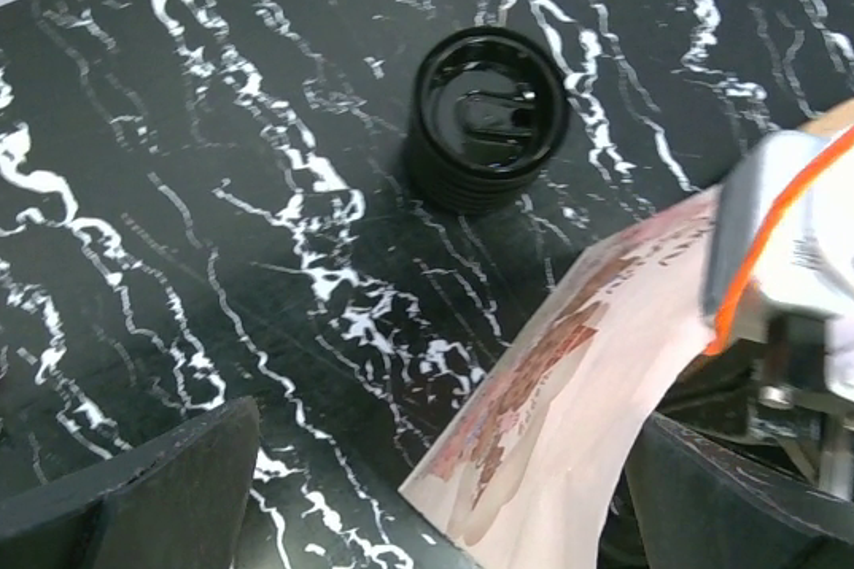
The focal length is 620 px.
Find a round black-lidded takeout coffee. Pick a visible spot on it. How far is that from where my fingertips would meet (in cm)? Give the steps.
Where the fingertips would meet: at (442, 420), depth ≈ 14.9 cm
Round black-lidded takeout coffee: at (489, 115), depth ≈ 36.0 cm
Forward = object depth - fingertip depth = 36.0 - 14.9 = 21.1 cm
Right of the fingertips ≈ 2.4 cm
Down from the fingertips ≈ -15.0 cm
Total distance = √(forward² + right² + down²) = √(21.1² + 2.4² + (-15.0)²) = 26.0 cm
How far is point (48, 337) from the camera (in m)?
0.354
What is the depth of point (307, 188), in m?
0.396
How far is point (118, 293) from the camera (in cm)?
36.5
